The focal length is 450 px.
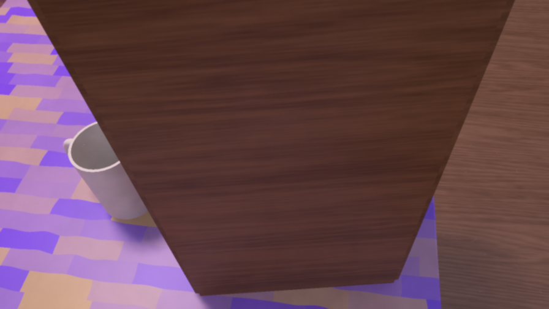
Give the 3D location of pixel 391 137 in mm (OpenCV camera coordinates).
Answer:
(78, -12, 301)

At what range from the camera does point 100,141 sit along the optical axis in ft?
1.858

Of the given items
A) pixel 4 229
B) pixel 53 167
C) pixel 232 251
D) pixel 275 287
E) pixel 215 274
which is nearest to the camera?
pixel 232 251

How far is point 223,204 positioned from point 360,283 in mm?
232

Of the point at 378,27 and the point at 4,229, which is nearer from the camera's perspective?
the point at 378,27

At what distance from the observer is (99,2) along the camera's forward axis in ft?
0.689

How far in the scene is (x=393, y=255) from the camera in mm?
455

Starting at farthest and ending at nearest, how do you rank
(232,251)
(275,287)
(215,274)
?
(275,287), (215,274), (232,251)

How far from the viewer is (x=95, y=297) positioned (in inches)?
20.79

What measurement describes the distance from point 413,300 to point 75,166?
1.333ft

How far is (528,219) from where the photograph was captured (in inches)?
50.89

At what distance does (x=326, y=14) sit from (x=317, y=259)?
0.290 meters

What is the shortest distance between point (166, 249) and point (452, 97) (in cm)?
40.4

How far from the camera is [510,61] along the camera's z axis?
5.494 feet

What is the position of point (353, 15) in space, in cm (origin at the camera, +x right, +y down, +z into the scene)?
(3.9, -6.8, 22.3)

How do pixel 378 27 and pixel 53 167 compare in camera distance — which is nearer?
pixel 378 27

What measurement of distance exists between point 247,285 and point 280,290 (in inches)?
1.67

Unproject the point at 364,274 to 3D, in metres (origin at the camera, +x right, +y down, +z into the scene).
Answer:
(0.098, 0.130, 0.492)

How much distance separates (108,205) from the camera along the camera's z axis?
56.2cm

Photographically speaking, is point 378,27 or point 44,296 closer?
point 378,27

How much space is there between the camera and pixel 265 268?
1.533 feet

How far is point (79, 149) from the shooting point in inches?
21.33

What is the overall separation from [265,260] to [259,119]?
0.212 metres
